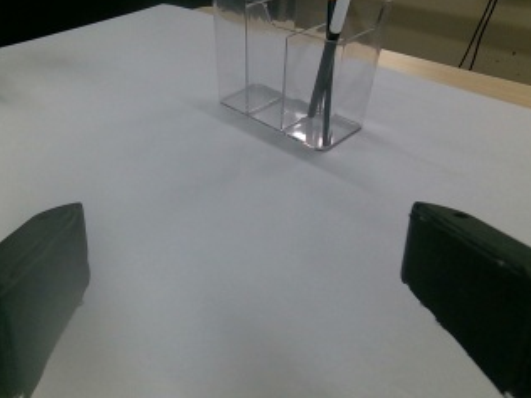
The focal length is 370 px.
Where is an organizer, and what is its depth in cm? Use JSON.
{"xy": [271, 42], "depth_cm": 27.0}
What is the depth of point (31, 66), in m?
0.470
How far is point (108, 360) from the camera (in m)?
0.172
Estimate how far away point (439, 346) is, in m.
0.166
